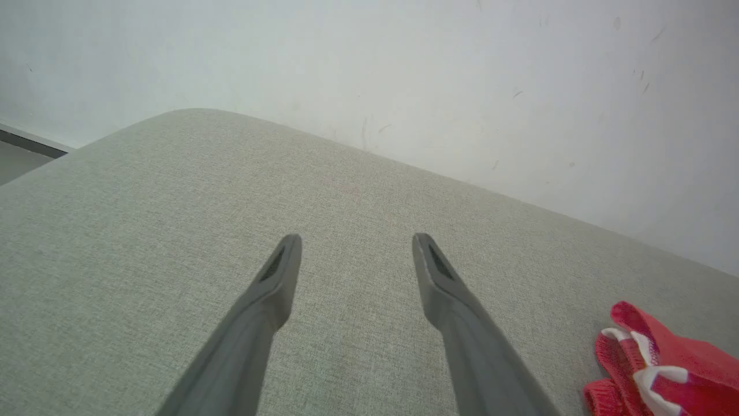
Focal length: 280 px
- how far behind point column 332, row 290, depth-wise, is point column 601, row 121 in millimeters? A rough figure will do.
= 263
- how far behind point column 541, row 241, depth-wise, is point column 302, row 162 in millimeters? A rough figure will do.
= 46
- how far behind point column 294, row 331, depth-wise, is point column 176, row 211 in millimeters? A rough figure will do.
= 68
